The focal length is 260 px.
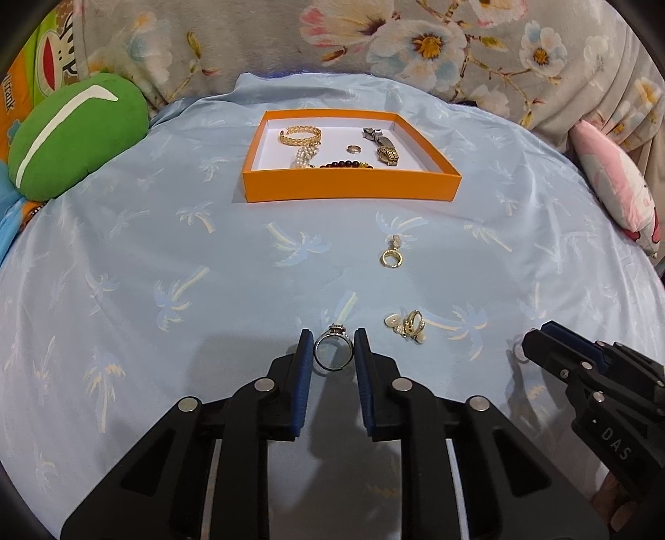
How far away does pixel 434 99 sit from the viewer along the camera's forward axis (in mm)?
385

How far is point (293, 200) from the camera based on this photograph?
0.723 feet

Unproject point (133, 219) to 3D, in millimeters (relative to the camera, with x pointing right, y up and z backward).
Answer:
(-200, 50, -196)

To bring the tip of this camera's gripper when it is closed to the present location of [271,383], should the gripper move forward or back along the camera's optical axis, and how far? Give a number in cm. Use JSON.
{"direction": "back", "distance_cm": 5.2}

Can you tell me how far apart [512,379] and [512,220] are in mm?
189

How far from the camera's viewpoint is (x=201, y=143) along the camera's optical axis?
0.976 feet

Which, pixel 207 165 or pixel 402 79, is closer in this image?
pixel 207 165

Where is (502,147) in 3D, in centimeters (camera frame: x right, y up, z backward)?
(31.2, 22.5, -35.4)

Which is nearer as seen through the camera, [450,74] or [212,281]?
[212,281]

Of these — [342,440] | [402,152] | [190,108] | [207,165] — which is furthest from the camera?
[190,108]

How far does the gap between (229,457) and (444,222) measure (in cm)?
22.8

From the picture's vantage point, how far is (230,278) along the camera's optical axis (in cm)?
16.0

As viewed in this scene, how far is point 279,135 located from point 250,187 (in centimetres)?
16.7

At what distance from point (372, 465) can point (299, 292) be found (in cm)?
10.8

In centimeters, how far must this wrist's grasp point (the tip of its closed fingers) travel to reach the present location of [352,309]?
2.6

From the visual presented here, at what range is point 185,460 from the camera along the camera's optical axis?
0.04 m

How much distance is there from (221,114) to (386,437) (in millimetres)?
496

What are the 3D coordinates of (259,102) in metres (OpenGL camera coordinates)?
(-0.135, 0.309, -0.385)

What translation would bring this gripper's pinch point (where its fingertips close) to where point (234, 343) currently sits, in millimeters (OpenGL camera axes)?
(-54, -6, 0)

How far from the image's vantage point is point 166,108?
0.40m

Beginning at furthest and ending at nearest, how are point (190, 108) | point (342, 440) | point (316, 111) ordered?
point (190, 108) → point (316, 111) → point (342, 440)

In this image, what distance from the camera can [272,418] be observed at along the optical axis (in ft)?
0.22

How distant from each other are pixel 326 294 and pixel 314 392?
61 millimetres

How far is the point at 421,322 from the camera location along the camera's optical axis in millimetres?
137

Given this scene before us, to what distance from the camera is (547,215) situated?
9.90 inches

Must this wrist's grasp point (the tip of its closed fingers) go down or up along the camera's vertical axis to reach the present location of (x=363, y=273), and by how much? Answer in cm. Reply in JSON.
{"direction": "up", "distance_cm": 3.2}
